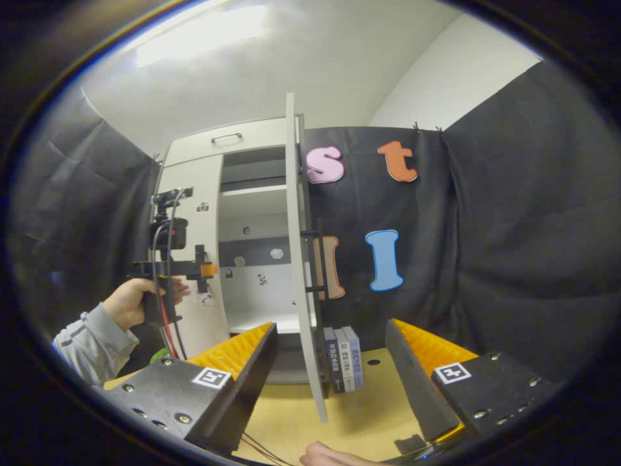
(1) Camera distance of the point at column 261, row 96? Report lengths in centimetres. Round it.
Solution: 174 cm
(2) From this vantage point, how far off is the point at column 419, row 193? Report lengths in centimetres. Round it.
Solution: 95 cm
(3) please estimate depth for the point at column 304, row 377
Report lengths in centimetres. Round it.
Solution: 56 cm
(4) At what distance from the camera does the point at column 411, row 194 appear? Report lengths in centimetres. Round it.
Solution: 94 cm
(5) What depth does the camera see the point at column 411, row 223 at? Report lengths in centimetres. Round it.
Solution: 92 cm
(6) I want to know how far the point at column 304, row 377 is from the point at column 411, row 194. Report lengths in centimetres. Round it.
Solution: 104 cm
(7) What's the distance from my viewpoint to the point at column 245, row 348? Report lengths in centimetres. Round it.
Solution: 11 cm
